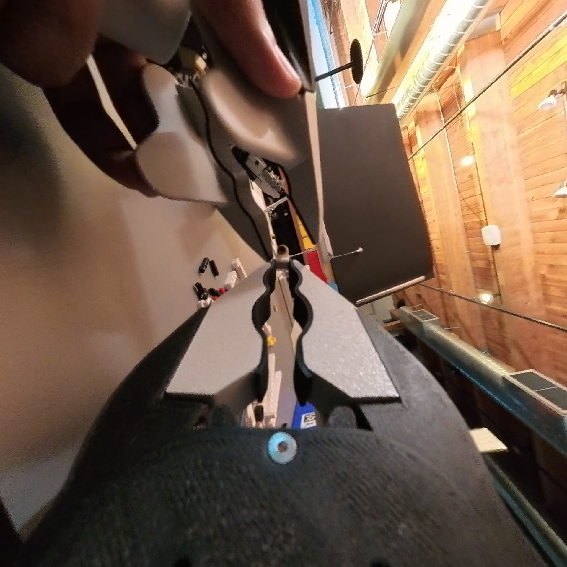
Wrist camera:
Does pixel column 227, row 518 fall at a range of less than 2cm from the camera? no
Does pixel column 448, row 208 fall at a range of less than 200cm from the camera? no
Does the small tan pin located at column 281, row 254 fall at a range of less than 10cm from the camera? no
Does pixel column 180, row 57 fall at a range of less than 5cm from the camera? no
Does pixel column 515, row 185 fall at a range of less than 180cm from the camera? no
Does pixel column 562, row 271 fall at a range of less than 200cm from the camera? no
